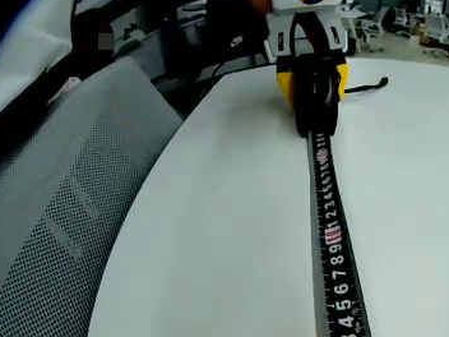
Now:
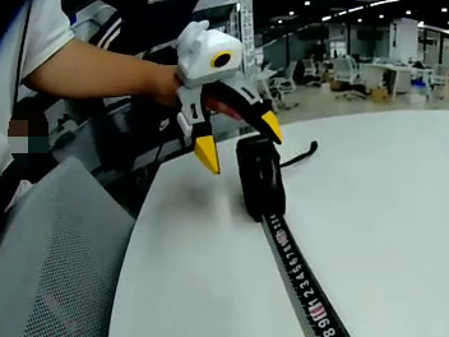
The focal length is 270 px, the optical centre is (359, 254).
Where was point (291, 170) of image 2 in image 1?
[352, 97]
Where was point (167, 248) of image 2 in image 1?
[206, 149]
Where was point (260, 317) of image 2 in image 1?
[274, 228]
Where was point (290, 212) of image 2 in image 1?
[338, 135]
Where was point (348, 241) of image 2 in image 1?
[391, 176]
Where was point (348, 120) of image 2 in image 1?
[427, 68]
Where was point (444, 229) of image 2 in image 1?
out of view
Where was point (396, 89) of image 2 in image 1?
out of view
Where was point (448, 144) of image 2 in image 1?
out of view
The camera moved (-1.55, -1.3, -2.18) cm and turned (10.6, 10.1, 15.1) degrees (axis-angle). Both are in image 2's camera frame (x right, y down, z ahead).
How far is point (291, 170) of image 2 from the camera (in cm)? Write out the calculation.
Same point in image 1: (352, 97)
Lens distortion: too large to triangulate
Depth ≈ 37.7 cm
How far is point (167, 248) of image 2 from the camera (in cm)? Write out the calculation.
Same point in image 1: (206, 149)
Lens distortion: too large to triangulate
Depth ≈ 25.4 cm
